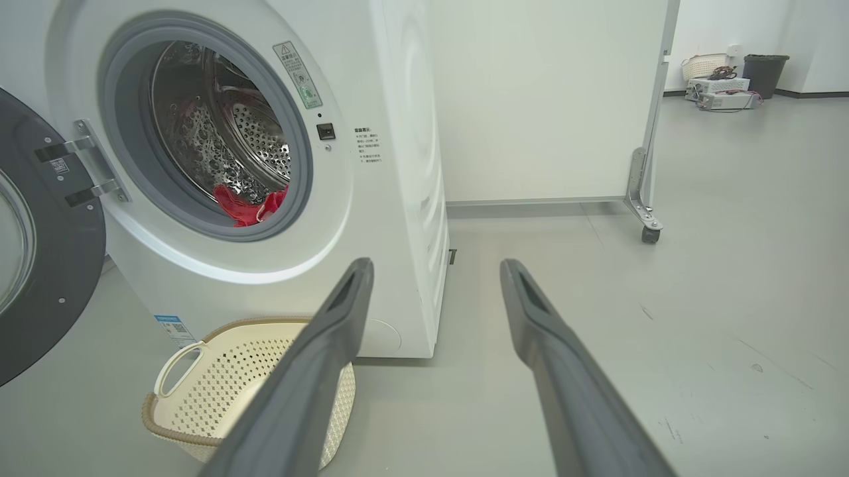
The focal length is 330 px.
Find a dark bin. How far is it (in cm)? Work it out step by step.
Position in the image: (765, 65)
Opposite edges: (762, 97), (767, 55)
Size in pixels = sqrt((767 - 762)^2 + (97 - 55)^2) = 42 px
Physical size: about 26.6 cm
Distance = focal length * physical size / size in pixels = 330 * 26.6 / 42 = 209.0 cm
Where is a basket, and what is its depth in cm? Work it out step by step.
Position in the image: (190, 413)
Opposite edges: (167, 439), (253, 319)
Size in pixels = sqrt((253 - 167)^2 + (439 - 319)^2) = 148 px
Physical size: about 23.1 cm
Distance = focal length * physical size / size in pixels = 330 * 23.1 / 148 = 51.5 cm
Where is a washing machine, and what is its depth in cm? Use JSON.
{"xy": [184, 98], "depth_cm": 58.7}
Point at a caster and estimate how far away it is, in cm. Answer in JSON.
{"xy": [650, 234], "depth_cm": 91.1}
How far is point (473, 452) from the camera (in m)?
0.512
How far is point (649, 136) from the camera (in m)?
0.909
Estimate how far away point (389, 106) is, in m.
0.396
